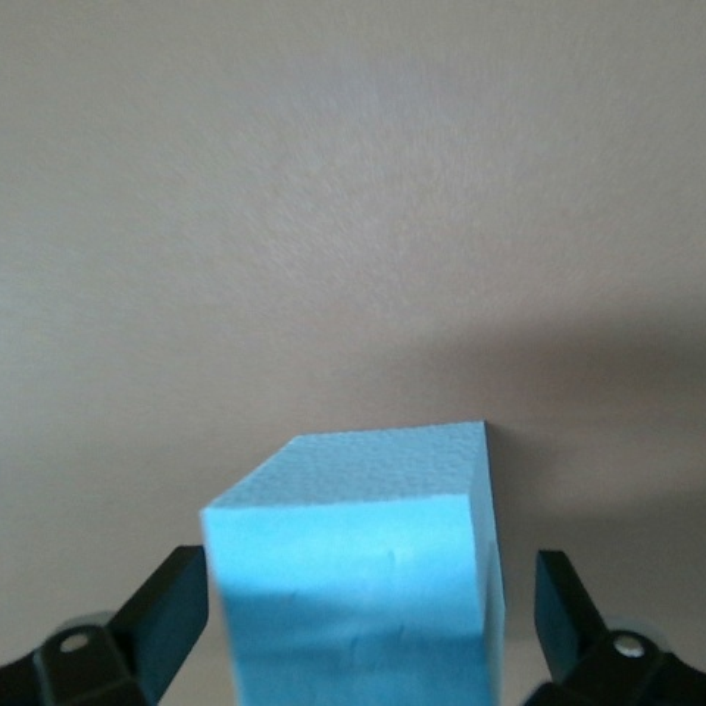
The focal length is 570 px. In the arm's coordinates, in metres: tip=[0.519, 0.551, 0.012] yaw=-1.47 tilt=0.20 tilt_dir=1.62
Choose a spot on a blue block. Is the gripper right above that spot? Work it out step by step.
Blue block: pixel (353, 550)
Spot straight below the gripper: (376, 562)
Gap right in the picture: about 0.007 m, after correcting for the viewing angle (in raw pixels, the point is left of the landing spot)
Gap up in the picture: about 0.024 m
Picture right, in the arm's axes = (cos(yaw), sin(yaw)) = (cos(-1.47), sin(-1.47)) = (0.101, -0.995)
Picture up, in the arm's axes = (-sin(yaw), cos(yaw)) = (0.995, 0.101)
Move = gap right * picture right + gap up * picture up = 0.007 * (0.101, -0.995) + 0.024 * (0.995, 0.101) = (0.025, -0.005) m
New position = tip + move = (0.519, 0.551) + (0.025, -0.005) = (0.544, 0.546) m
Distance to move = sqrt(0.025^2 + (-0.005)^2) = 0.025 m
Lined up (within 0.02 m)? 0.025 >= 0.02, so no
